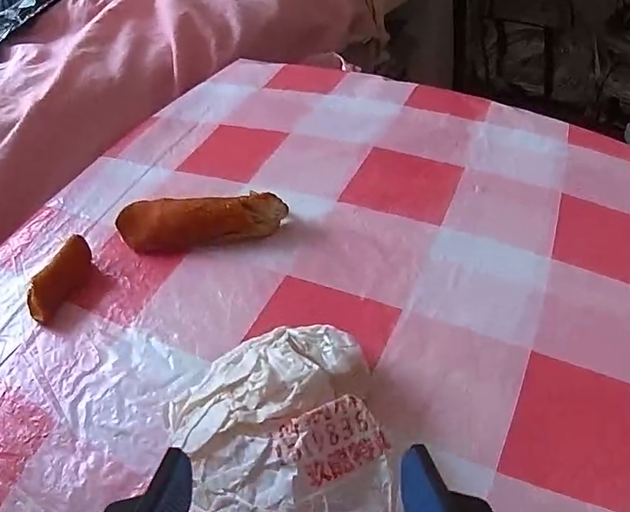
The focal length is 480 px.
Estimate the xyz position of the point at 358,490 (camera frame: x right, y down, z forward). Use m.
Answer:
(0.013, 0.065, 0.122)

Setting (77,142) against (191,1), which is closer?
(77,142)

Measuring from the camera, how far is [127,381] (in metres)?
0.188

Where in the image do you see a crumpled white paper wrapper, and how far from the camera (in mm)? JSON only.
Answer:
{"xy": [281, 380], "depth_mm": 143}

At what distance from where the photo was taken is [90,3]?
0.469 meters

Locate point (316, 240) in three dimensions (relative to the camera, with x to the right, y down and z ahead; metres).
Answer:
(0.001, -0.007, 0.233)

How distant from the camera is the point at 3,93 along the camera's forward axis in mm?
350

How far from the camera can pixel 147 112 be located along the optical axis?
367 millimetres

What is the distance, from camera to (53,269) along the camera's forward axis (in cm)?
21.8

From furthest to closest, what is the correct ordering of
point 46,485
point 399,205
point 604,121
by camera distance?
1. point 604,121
2. point 399,205
3. point 46,485

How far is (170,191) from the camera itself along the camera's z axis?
0.280 metres

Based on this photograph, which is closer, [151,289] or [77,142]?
[151,289]

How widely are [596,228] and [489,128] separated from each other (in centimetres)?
10.2

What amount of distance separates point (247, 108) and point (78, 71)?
16.4 centimetres

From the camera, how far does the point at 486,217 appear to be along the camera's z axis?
231mm

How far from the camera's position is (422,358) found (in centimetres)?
18.0

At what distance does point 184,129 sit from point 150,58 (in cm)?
12.3

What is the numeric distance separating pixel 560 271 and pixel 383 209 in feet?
0.305
